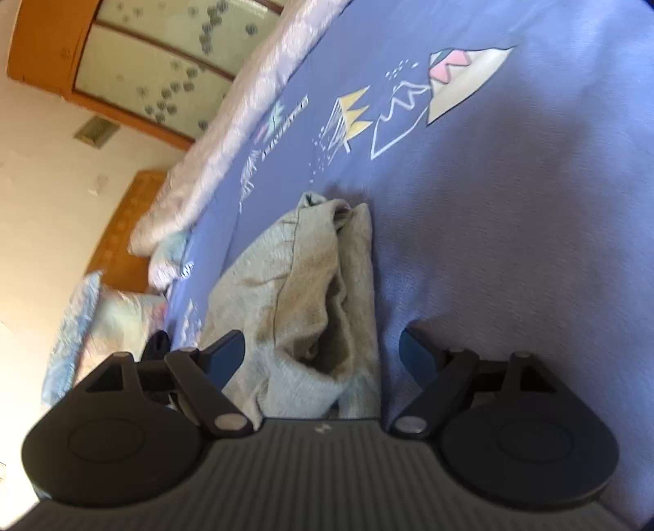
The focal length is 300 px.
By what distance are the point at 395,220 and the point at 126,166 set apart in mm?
2219

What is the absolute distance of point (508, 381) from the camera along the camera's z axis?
0.068m

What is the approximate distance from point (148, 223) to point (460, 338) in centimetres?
156.0

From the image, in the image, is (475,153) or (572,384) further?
(475,153)

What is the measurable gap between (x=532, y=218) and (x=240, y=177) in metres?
0.714

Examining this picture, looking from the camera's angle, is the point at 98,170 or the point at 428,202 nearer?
the point at 428,202

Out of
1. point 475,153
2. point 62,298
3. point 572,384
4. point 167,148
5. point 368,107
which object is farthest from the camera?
point 167,148

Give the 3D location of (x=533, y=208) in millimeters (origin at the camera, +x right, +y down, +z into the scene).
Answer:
(102, -27, 121)

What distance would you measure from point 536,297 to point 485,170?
80 mm

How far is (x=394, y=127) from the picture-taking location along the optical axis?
245mm

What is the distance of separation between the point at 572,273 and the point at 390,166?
16.4cm

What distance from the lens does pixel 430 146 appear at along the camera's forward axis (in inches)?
7.78

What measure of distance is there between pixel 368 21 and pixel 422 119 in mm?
370

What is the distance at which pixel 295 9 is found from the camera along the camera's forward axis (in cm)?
71.7

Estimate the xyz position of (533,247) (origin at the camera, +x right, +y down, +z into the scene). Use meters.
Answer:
(0.097, -0.007, 0.116)

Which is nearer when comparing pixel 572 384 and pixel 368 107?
pixel 572 384

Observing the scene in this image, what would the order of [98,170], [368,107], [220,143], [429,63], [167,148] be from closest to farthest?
[429,63], [368,107], [220,143], [98,170], [167,148]

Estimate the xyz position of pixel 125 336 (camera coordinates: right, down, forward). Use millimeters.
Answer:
(-713, 265, 927)

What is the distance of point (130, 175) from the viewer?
1.755m

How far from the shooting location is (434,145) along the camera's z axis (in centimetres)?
19.5

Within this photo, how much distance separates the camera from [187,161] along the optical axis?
5.293ft

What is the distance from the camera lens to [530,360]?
77 mm

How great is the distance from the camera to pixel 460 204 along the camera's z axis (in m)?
0.161
